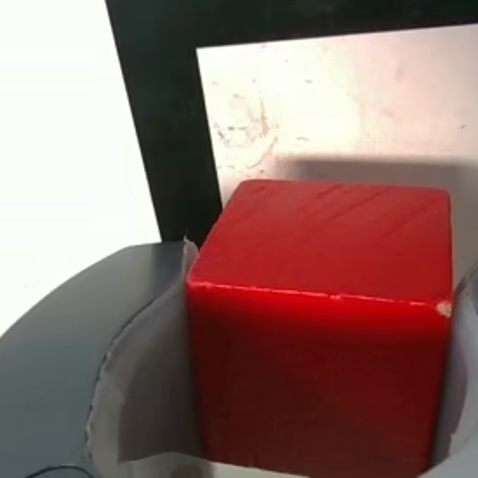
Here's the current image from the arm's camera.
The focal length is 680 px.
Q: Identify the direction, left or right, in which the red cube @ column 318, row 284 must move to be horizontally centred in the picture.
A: left
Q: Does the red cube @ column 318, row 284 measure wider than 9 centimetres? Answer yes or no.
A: no
